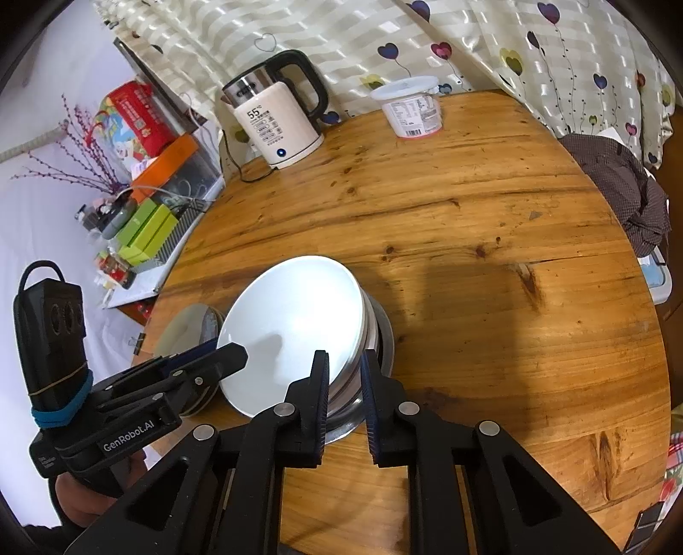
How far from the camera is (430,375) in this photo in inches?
6.89

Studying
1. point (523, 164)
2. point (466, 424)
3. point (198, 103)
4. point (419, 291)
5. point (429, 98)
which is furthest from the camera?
point (198, 103)

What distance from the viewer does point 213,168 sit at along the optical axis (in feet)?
2.540

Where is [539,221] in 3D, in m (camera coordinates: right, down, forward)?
(0.192, -0.066, 0.194)

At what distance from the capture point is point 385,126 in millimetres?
447

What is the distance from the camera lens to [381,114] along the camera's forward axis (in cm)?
50.0

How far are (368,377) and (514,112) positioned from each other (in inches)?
20.08

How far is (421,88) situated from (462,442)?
0.415m

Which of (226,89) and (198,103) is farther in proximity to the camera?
(198,103)

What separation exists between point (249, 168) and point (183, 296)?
17.26 inches

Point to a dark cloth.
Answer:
(619, 188)

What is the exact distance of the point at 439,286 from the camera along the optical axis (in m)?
0.212

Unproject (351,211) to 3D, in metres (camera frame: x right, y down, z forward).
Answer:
(0.013, -0.100, 0.324)

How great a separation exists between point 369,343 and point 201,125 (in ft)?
2.918

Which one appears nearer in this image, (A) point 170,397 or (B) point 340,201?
(A) point 170,397

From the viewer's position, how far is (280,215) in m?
0.402

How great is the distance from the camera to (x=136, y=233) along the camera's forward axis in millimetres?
555

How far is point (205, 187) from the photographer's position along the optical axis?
0.754 meters
